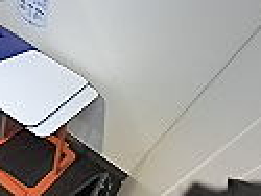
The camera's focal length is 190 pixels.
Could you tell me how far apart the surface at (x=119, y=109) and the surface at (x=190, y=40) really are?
About 50.2 centimeters.
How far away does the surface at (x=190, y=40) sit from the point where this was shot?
It's about 77.1 centimeters away.
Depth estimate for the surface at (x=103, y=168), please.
Estimated at 132.1 centimeters.
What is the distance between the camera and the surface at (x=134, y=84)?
Around 94.0 centimeters.
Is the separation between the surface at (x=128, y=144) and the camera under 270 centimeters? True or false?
true
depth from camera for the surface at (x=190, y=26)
Somewhere near 74.9 centimeters.
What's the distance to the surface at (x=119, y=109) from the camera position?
103.4 centimeters, roughly.
